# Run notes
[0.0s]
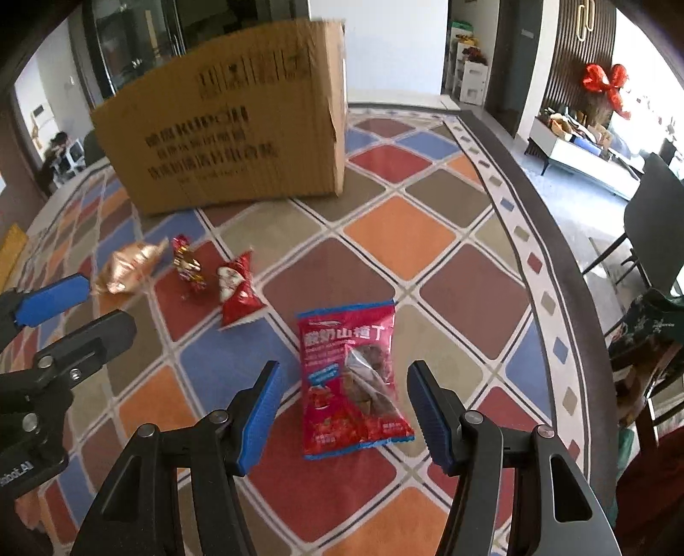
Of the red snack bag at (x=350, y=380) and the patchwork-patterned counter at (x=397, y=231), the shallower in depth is the red snack bag.
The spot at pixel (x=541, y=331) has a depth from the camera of 6 inches.
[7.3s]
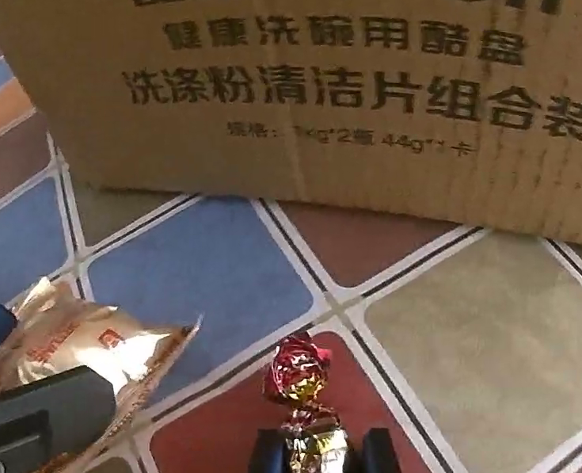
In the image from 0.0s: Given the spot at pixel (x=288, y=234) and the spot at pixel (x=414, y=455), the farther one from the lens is the spot at pixel (x=288, y=234).
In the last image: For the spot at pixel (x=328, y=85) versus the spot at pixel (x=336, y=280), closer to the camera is the spot at pixel (x=328, y=85).
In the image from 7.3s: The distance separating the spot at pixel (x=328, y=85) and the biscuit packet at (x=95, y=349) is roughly 3 inches.
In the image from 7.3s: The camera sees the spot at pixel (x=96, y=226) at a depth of 7 inches.
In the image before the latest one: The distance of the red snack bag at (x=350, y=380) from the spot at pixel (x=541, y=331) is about 5 inches.
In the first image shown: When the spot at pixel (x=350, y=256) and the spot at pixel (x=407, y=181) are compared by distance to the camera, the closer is the spot at pixel (x=350, y=256).
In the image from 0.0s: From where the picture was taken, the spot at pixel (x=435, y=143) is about 11 inches away.
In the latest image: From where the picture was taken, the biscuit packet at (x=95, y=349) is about 4 inches away.
